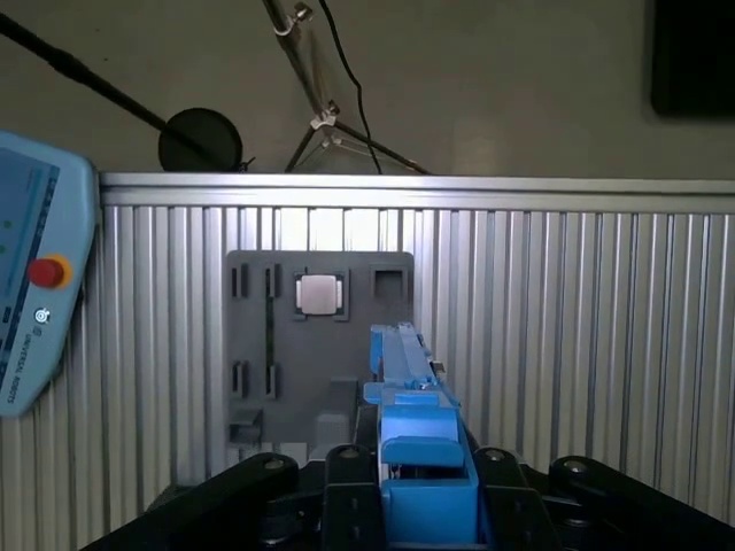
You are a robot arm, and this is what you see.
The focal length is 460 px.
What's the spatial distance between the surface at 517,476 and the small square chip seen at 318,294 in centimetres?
39.5 cm
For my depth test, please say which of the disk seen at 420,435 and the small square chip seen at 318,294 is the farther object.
the small square chip
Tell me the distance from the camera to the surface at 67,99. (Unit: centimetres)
128.4 cm
